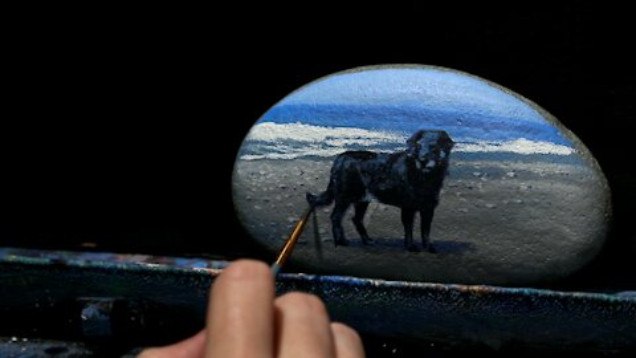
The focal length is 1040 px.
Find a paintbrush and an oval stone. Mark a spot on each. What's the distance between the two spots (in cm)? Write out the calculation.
Paintbrush: pixel (290, 241), depth: about 27.8 cm
Oval stone: pixel (422, 179), depth: about 30.0 cm
Offset in the image plane: about 4.1 cm
Depth offset = 30.0 - 27.8 = 2.2 cm
Straight-line distance = sqrt(offset in the image plane^2 + depth offset^2) = sqrt(4.1^2 + 2.2^2) = 4.7 cm
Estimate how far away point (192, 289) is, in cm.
31.1
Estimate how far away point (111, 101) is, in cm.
34.3
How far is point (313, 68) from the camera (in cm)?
32.6
